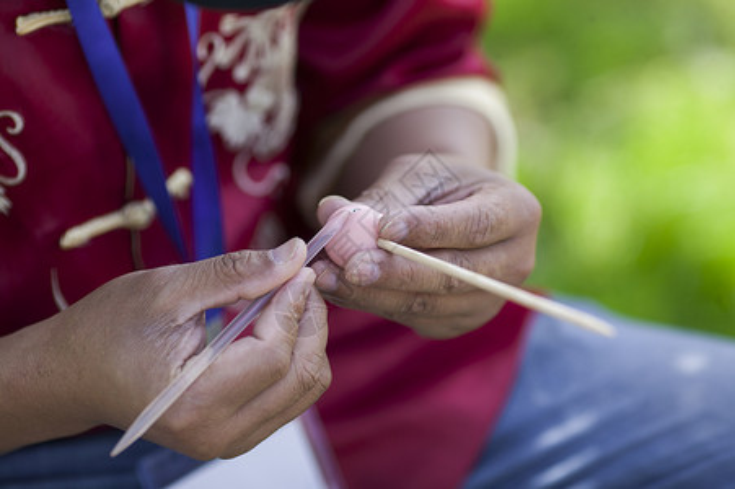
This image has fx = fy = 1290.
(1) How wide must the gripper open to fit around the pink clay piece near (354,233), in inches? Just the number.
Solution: 1.1
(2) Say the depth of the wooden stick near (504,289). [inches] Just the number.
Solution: 25.9
